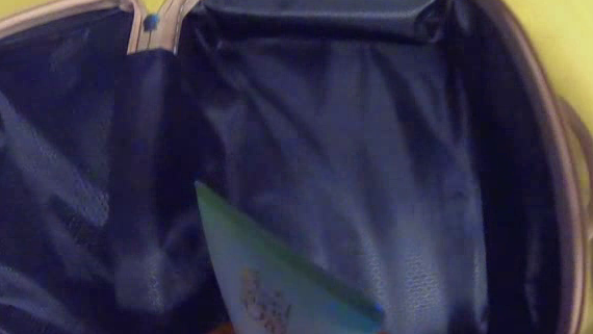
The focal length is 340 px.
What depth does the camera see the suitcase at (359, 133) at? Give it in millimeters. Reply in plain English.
About 233 millimeters.
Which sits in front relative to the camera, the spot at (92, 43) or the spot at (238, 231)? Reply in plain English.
The spot at (238, 231) is closer.
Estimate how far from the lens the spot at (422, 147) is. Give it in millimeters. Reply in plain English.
It's roughly 234 millimeters from the lens.
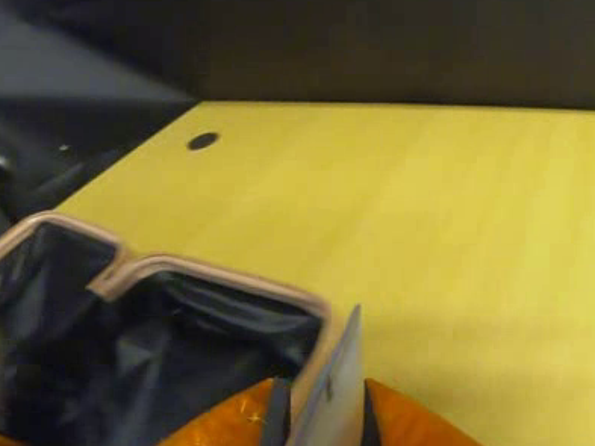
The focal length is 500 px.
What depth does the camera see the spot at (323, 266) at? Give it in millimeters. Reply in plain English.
About 443 millimeters.
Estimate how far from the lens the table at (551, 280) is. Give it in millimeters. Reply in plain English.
It's roughly 358 millimeters from the lens.
